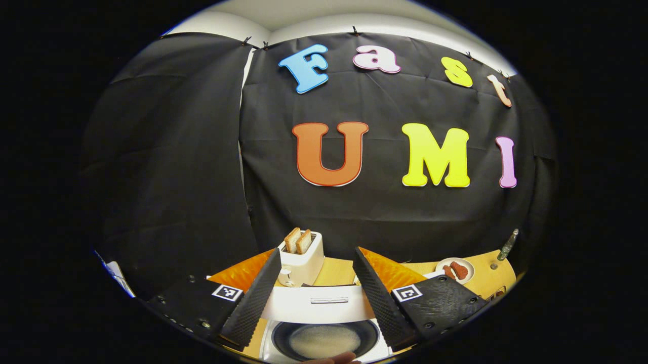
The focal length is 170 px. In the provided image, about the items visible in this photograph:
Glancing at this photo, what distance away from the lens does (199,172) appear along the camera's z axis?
1.629 feet

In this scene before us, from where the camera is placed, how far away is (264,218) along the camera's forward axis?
73.5cm

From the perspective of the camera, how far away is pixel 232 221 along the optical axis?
63.0 centimetres

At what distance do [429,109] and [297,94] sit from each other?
57.3cm

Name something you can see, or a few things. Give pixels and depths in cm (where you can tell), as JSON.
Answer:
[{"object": "inner pot", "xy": [324, 340]}, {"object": "toaster", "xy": [301, 258], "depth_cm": 41.2}]

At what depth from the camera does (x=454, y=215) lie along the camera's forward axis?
51.4cm

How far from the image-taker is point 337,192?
24.84 inches

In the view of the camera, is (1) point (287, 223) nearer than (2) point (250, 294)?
No

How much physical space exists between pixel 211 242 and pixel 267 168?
460 millimetres

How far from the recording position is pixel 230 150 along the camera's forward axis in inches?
23.81

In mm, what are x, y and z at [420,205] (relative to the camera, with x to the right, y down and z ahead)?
(397, 96, 564)

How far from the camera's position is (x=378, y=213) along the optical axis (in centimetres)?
60.9

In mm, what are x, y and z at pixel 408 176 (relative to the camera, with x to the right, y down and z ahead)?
(333, -36, 564)

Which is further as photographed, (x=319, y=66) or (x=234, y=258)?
(x=234, y=258)

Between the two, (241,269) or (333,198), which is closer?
(241,269)

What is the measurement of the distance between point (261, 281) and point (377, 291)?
78 mm

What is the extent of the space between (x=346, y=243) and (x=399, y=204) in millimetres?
294

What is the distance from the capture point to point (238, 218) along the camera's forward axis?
0.658 m
